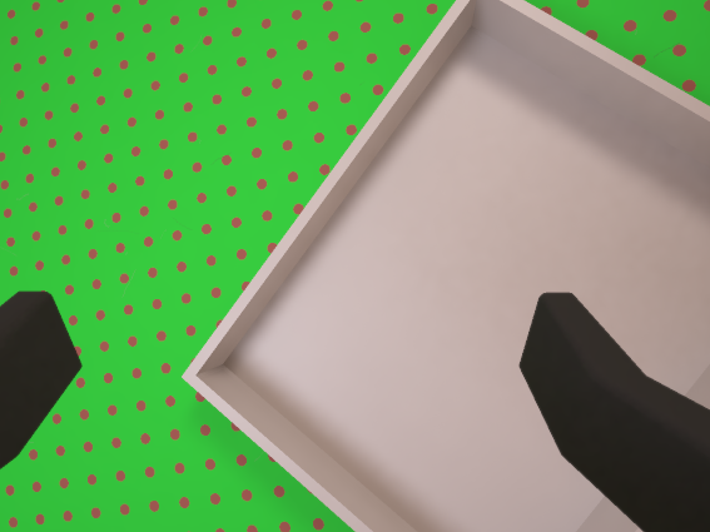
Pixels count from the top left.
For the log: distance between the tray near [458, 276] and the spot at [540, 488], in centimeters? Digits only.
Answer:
13.9
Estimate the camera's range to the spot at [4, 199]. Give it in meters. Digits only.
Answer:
0.340
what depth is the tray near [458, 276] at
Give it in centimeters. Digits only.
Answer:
28.2
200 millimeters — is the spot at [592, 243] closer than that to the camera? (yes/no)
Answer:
No.
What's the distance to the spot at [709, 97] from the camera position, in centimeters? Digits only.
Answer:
26.7
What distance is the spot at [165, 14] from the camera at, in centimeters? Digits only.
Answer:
32.5
